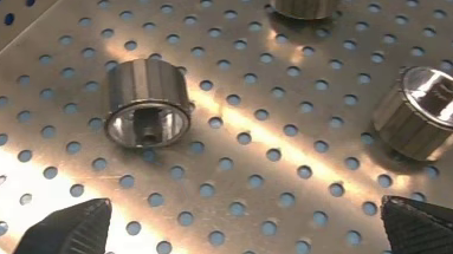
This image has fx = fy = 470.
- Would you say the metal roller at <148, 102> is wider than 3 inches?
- No.
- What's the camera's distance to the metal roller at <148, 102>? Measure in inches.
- 7.2 inches.
